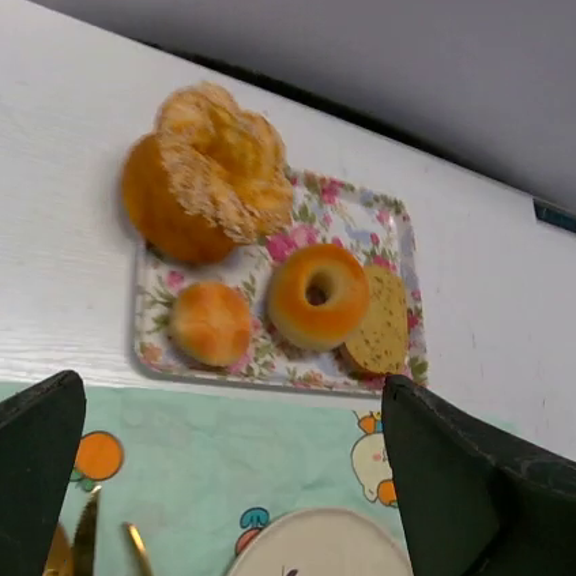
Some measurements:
Operator: Stitching this image onto the right end of a panorama, would the slice at <376, 347> sit nearer the stitch line than the far edge?
Robot: No.
Operator: Sweeping the small bun at <210, 320> farther from the doughnut at <319, 289>: fingers go on which side of the small bun at <210, 320>, left or right, in the camera view?
Robot: Right.
Operator: From the camera's view, to sweep the slice at <376, 347> away from the gripper, do you sweep to the right?
Robot: Yes.
